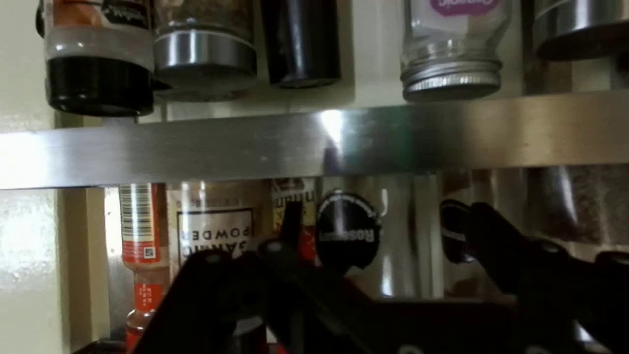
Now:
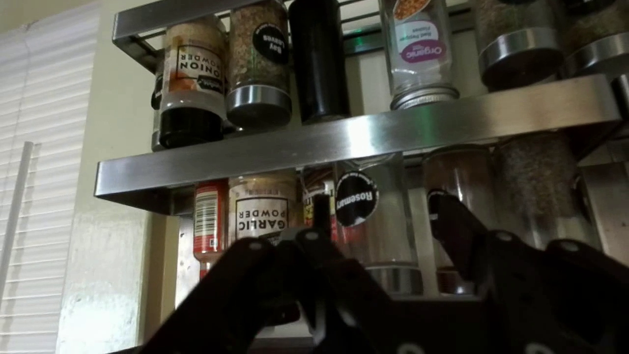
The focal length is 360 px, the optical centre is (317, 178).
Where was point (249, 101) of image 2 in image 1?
[191, 60]
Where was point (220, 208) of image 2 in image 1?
[157, 207]
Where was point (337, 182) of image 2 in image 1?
[322, 201]
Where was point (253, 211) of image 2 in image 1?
[204, 231]
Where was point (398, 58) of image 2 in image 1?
[424, 3]
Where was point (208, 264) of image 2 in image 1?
[145, 278]
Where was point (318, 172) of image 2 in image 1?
hidden
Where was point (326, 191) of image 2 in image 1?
[304, 192]
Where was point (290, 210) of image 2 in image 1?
[256, 222]
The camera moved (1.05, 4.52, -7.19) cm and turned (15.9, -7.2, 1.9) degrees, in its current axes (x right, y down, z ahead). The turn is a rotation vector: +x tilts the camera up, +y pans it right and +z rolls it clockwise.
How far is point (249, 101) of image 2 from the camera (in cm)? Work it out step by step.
Match in image 1: (191, 60)
Lens distortion: small
Corrected for the turn = (191, 60) rotated by (-15.9, 7.2, -1.9) degrees = (243, 169)
Shift in y = 169 - 101 = 68 px
Pixels from centre = 169 - 178 = -9 px
Depth = (focal length * move down - pixels from centre * move ahead) / shift = (360 * 4.52 - (-9) * (-7.19)) / 68 = (1627.2 - 64.71) / 68 = 1562.49 / 68 = 23.0 cm
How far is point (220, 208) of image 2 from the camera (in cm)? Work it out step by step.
Match in image 1: (157, 207)
Lens distortion: small
Corrected for the turn = (157, 207) rotated by (-15.9, 7.2, -1.9) degrees = (203, 314)
Shift in y = 314 - 208 = 106 px
Pixels from centre = 314 - 178 = 136 px
Depth = (focal length * move down - pixels from centre * move ahead) / shift = (360 * 4.52 - 136 * (-7.19)) / 106 = (1627.2 - (-977.84)) / 106 = 2605.04 / 106 = 24.6 cm
